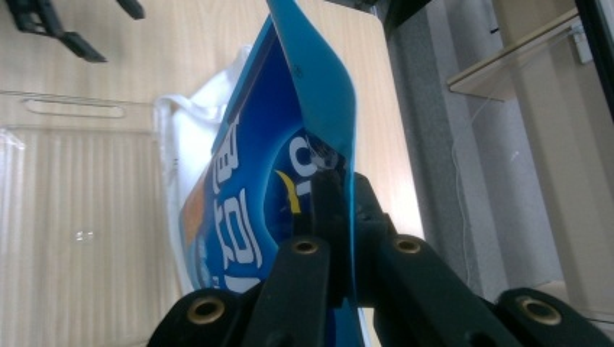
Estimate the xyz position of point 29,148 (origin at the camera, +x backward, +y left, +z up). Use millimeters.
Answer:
(-338, 300, 27)

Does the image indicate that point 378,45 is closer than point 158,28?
No

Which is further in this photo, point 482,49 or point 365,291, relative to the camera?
point 482,49

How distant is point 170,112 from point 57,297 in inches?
9.56

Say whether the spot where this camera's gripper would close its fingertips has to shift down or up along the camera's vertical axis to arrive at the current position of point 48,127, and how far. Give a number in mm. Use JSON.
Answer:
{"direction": "up", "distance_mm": 58}

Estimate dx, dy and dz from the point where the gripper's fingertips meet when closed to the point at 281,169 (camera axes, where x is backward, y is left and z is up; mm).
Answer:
(-27, 20, 8)

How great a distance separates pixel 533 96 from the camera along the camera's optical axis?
1.318 meters

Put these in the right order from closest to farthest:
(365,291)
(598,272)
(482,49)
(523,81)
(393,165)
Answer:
(365,291) < (393,165) < (598,272) < (523,81) < (482,49)

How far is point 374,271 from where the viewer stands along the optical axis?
7.7 centimetres

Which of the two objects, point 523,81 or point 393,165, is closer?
point 393,165

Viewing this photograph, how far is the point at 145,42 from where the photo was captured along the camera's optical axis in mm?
424

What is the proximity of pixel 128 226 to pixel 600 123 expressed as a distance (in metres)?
1.509

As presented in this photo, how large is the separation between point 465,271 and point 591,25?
1051mm

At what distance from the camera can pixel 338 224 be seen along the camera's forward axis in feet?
0.265

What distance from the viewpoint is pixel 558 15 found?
47.43 inches

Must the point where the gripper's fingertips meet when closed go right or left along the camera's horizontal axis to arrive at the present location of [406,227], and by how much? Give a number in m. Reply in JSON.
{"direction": "right", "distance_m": 0.167}

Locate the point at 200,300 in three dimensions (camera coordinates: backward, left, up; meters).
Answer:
(-0.058, 0.020, -0.024)

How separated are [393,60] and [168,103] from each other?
52.15 inches

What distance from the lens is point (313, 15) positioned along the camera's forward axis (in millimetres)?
568

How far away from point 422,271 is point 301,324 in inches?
1.07

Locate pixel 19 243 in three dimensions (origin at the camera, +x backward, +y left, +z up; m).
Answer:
(-0.317, 0.291, -0.071)

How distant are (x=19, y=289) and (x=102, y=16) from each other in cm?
33.4

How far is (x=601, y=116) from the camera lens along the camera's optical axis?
1130 mm

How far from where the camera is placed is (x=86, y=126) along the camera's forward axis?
0.370 m

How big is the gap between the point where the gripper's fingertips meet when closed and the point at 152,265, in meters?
0.334

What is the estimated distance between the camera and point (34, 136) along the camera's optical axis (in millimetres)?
342

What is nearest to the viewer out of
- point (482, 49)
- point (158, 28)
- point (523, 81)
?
point (158, 28)
